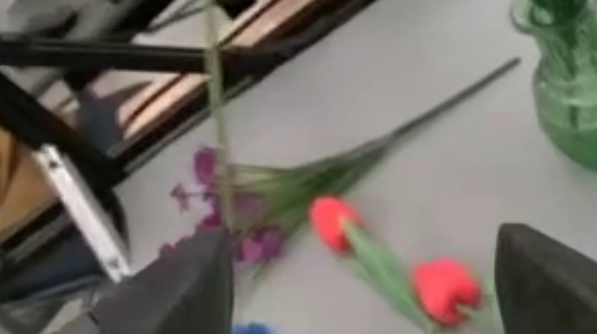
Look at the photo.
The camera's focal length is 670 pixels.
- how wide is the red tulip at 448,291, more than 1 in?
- Yep
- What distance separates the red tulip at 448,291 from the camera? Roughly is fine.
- Approximately 16 in
